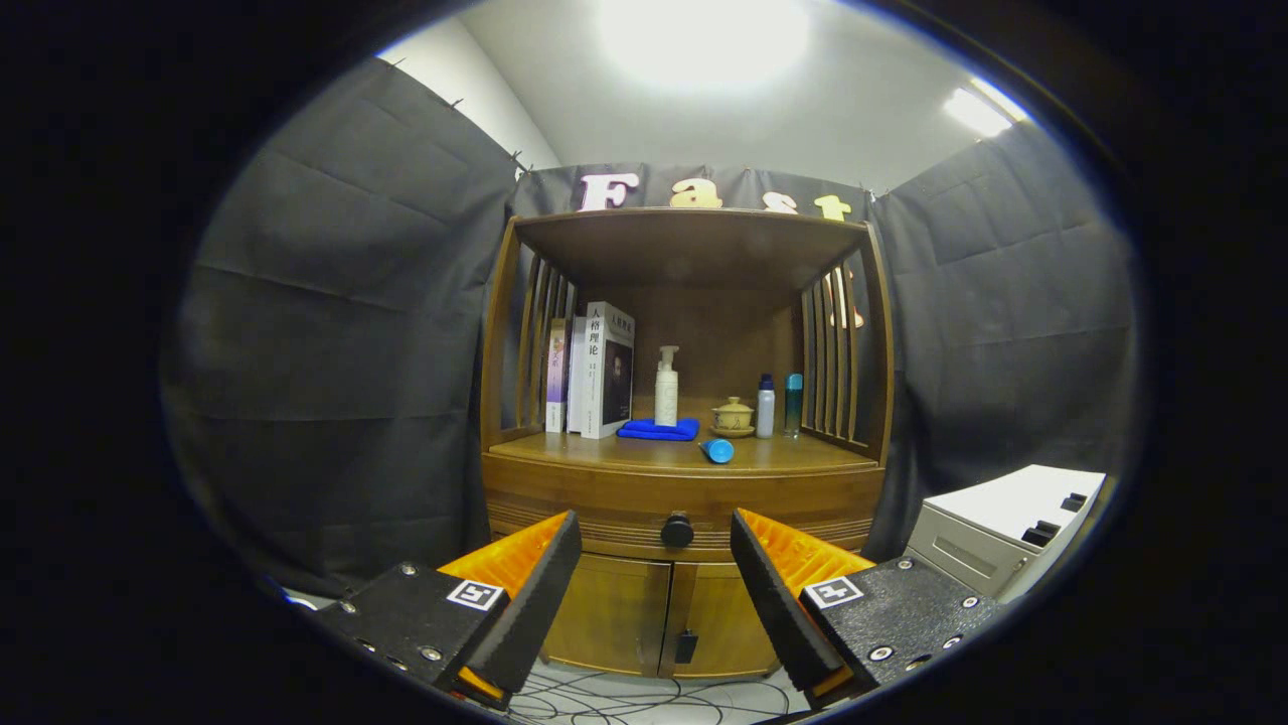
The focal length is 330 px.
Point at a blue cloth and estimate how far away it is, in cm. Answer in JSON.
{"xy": [637, 429], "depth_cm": 58.5}
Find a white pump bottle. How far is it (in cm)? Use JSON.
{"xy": [668, 379], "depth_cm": 63.2}
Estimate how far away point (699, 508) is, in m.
0.357
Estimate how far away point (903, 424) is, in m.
1.023
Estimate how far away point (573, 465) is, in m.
0.385
